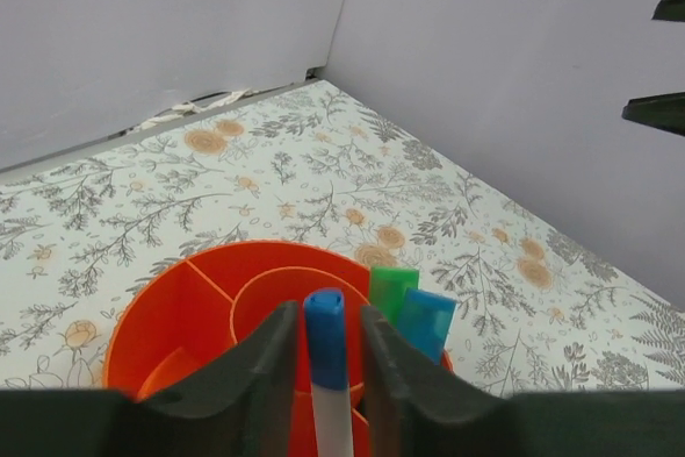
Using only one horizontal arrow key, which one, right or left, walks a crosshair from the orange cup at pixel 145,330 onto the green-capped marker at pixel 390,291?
Right
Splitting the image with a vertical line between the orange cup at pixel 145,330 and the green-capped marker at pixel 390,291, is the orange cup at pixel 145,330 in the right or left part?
Left
